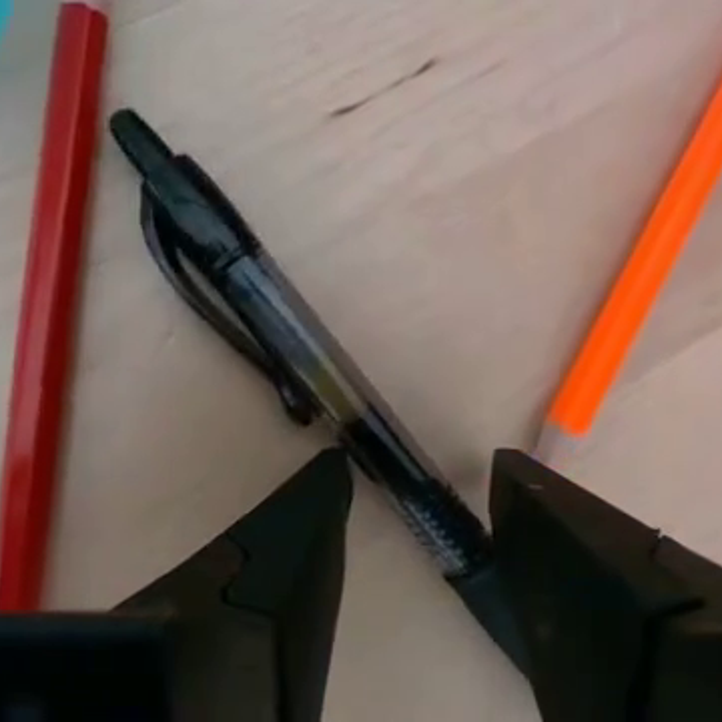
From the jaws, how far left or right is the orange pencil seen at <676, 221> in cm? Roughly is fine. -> 4 to the right
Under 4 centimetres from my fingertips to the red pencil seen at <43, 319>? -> No
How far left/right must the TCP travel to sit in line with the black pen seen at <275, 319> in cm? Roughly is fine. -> 2 to the left
